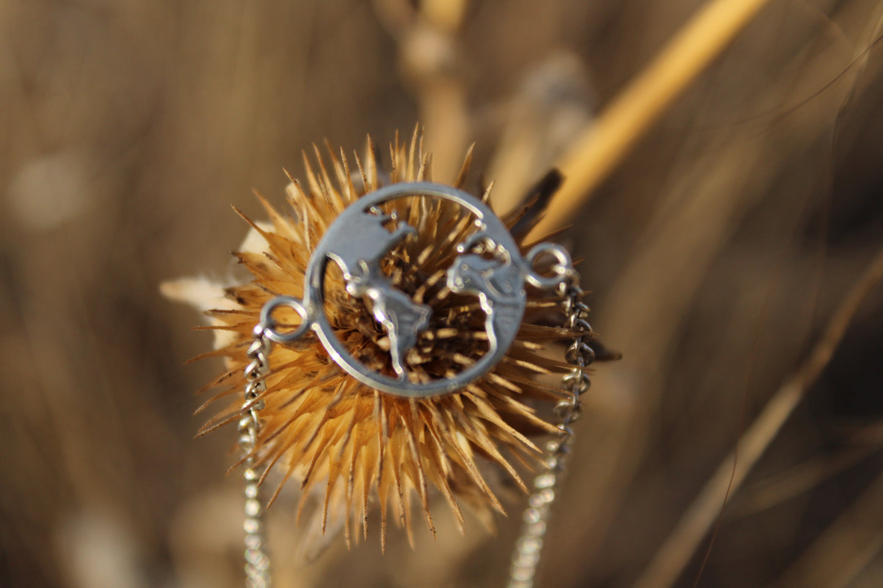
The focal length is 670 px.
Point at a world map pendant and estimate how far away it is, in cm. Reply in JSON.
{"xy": [396, 306], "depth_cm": 5.2}
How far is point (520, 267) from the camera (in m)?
0.05
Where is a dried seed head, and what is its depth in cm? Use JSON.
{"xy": [369, 417], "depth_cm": 5.6}
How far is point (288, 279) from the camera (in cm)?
5.9
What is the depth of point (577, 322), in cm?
5.9
